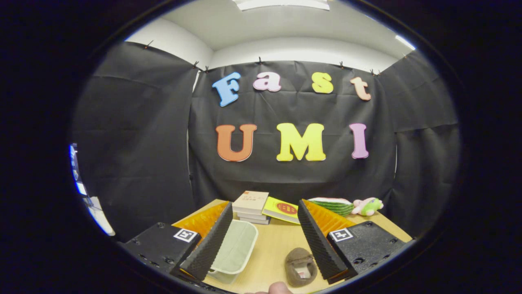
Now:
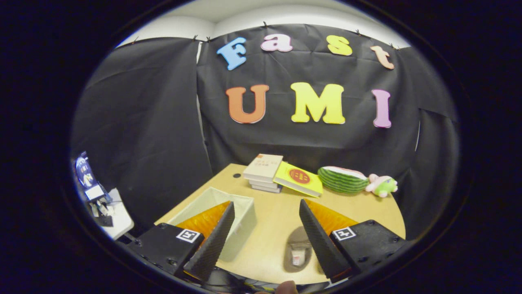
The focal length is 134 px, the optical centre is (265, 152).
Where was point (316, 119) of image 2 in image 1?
[299, 157]
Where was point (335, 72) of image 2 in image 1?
[316, 111]
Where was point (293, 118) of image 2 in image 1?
[278, 157]
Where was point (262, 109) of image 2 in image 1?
[249, 148]
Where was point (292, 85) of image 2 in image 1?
[278, 126]
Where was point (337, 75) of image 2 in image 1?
[318, 114]
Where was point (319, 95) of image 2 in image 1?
[301, 135]
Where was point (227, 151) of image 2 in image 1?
[212, 187]
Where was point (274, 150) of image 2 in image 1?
[259, 188]
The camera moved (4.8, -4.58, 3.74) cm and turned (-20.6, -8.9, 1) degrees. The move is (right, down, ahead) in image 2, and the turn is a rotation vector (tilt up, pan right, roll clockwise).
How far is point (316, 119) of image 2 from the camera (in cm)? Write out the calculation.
Same point in image 1: (299, 157)
Lens distortion: too large to triangulate
Depth by eye ≈ 79.8 cm
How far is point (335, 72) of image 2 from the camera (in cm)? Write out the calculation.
Same point in image 1: (316, 111)
Lens distortion: too large to triangulate
Depth by eye ≈ 62.5 cm
